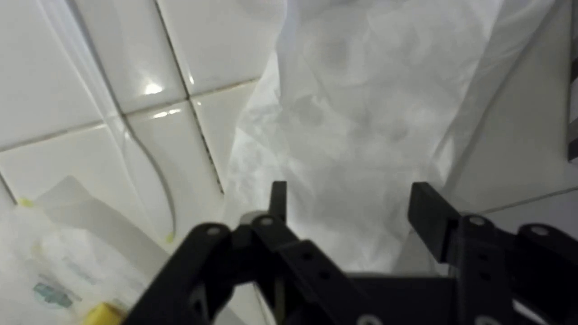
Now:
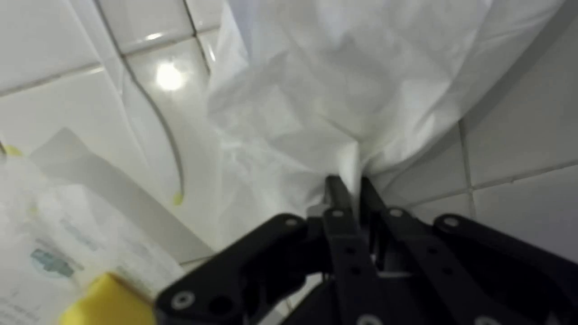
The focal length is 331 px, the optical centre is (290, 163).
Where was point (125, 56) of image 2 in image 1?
[126, 115]
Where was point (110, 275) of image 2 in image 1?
[106, 306]
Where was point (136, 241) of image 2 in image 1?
[133, 277]
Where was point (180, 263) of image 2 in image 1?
hidden
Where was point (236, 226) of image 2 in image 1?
hidden
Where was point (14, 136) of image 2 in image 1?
[21, 182]
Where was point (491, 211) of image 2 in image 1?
hidden
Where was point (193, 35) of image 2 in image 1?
[186, 98]
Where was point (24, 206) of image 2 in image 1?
[28, 245]
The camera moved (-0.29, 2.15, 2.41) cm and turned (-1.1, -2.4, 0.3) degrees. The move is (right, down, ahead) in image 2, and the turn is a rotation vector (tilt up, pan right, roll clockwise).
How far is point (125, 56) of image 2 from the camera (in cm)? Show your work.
Same point in image 1: (126, 115)
Lens distortion: small
Corrected for the turn = (126, 115) rotated by (1.1, 2.4, -0.3) degrees = (142, 110)
Parallax in y = 110 − 56 = 54 px
Pixels from centre = 110 − 163 = -53 px
Depth = (focal length × move down − pixels from centre × move ahead) / parallax = (331 × 2.15 − (-53) × 2.41) / 54 = (711.65 − (-127.73)) / 54 = 839.38 / 54 = 15.5 cm
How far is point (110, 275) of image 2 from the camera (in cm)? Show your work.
Same point in image 1: (106, 306)
Lens distortion: small
Corrected for the turn = (106, 306) rotated by (1.1, 2.4, -0.3) degrees = (126, 296)
Parallax in y = 296 − 275 = 21 px
Pixels from centre = 296 − 163 = 133 px
Depth = (focal length × move down − pixels from centre × move ahead) / parallax = (331 × 2.15 − 133 × 2.41) / 21 = (711.65 − 320.53) / 21 = 391.12 / 21 = 18.6 cm
